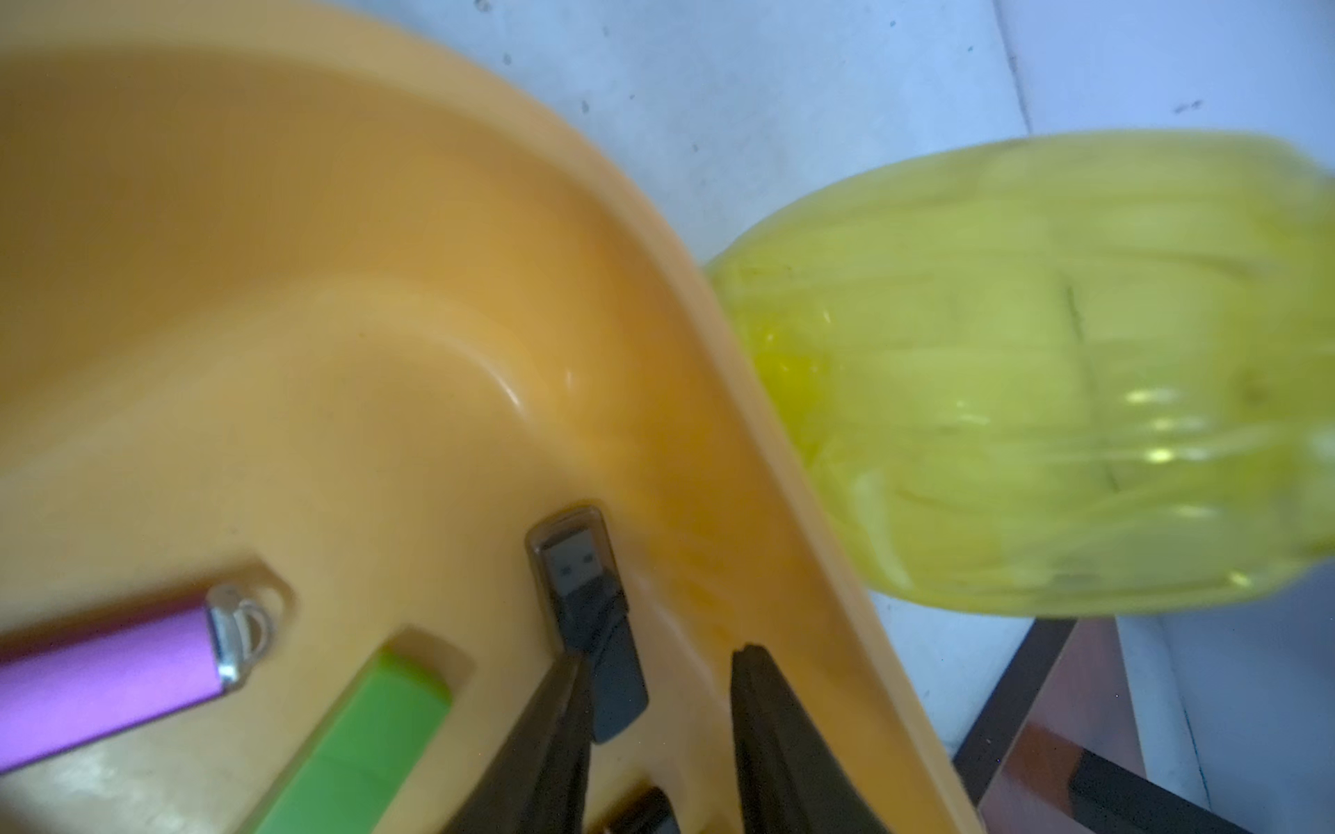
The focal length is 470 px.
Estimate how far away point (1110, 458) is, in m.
0.06
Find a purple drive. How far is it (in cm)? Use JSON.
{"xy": [150, 655], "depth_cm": 7.5}
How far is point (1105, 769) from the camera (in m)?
0.23
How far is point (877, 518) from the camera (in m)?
0.08
